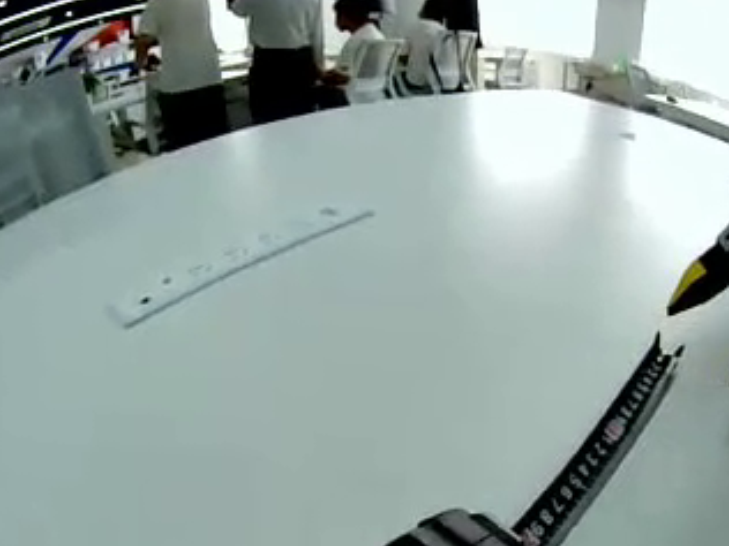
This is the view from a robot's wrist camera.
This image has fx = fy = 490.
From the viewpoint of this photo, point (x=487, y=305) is 38 centimetres away.
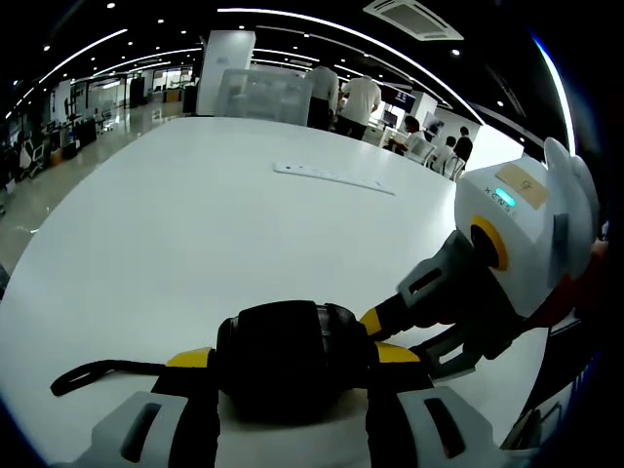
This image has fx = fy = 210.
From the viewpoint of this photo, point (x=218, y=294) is 17 centimetres away.
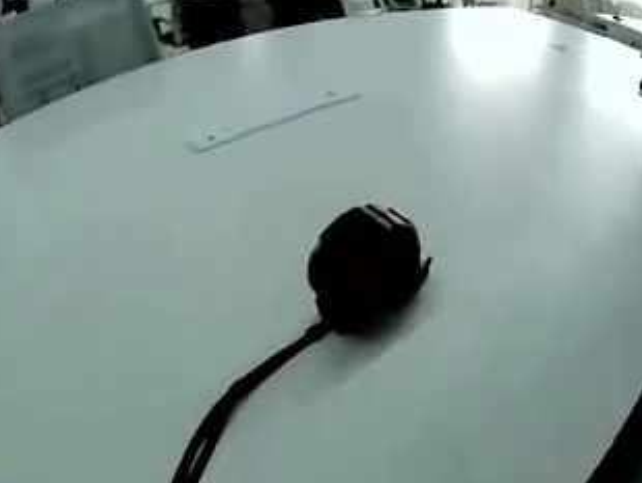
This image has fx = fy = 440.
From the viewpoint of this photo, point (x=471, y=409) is 27 centimetres away.
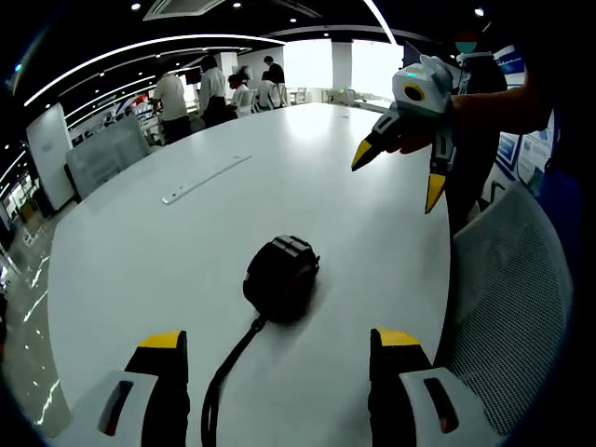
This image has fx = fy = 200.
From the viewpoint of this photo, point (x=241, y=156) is 57 centimetres away.
